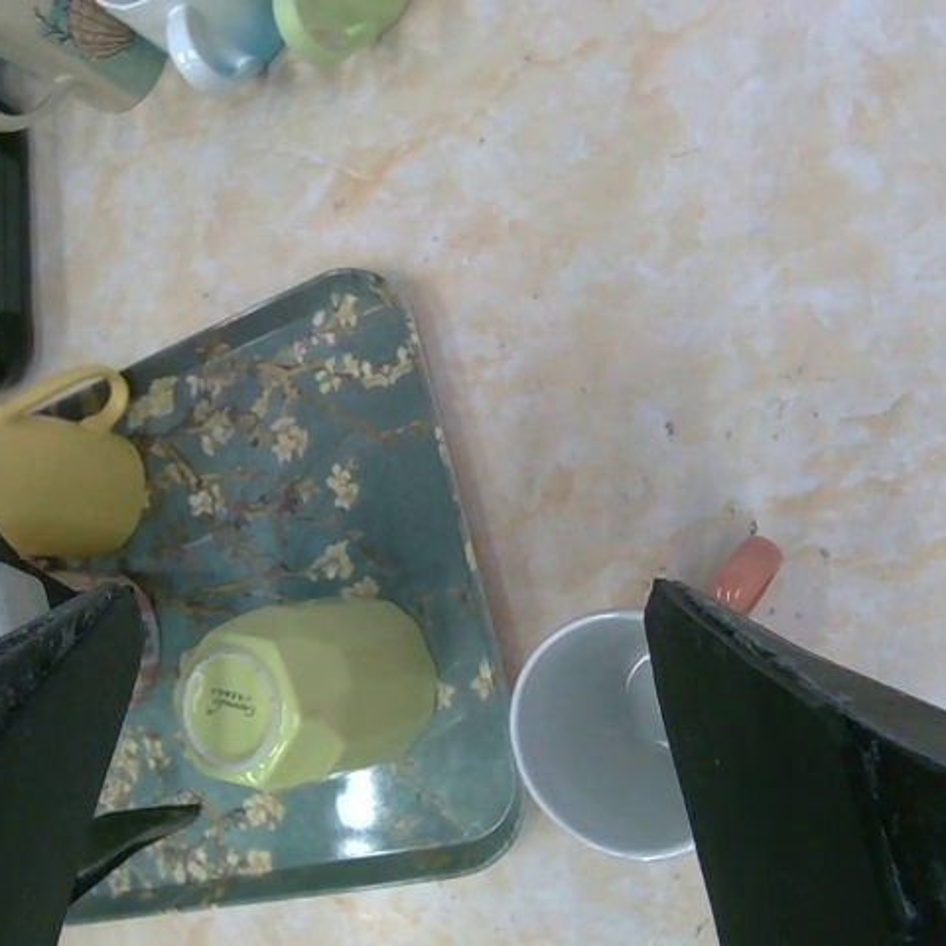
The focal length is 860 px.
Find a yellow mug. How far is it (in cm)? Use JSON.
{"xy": [56, 477], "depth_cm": 46.2}
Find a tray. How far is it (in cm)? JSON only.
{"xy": [282, 428], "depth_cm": 47.4}
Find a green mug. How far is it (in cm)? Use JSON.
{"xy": [341, 38], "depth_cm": 45.4}
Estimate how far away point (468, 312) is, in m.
0.437
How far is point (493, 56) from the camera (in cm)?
44.4
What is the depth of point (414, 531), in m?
0.432
